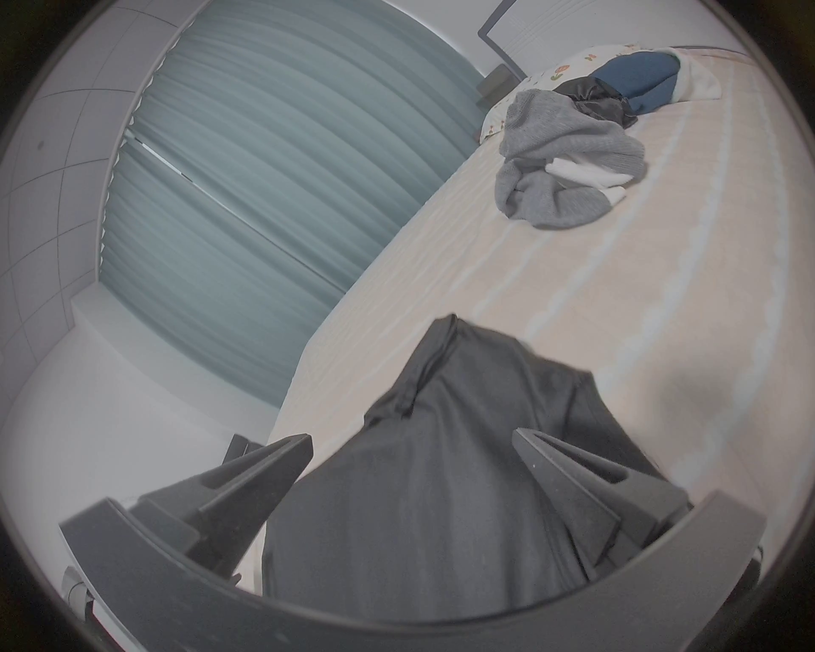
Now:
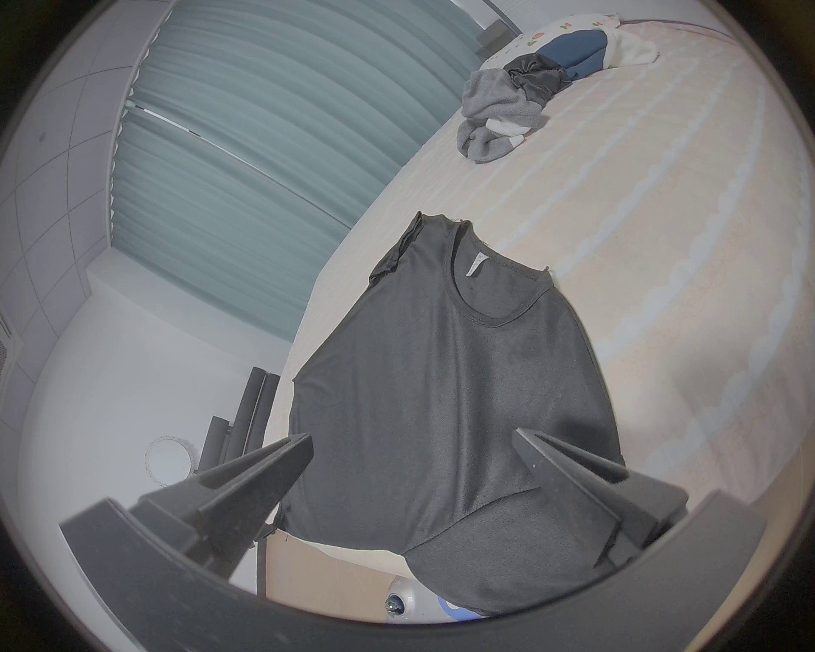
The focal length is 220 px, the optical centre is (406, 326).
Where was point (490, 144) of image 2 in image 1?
[560, 198]
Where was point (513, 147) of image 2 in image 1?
[611, 205]
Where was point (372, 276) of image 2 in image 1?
[368, 416]
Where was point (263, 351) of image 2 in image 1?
[247, 417]
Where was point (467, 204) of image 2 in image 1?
[556, 314]
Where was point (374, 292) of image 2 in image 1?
[372, 447]
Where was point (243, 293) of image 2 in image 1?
[228, 353]
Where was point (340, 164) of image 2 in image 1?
[335, 222]
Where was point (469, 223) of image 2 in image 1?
[587, 376]
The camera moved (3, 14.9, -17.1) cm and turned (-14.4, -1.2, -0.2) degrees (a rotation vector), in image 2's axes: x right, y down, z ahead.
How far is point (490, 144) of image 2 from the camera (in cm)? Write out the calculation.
Same point in image 1: (560, 198)
Lens distortion: too large to triangulate
Depth by eye ≈ 33.2 cm
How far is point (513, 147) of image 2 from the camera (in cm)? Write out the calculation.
Same point in image 1: (611, 205)
Lens distortion: too large to triangulate
Depth by eye ≈ 28.7 cm
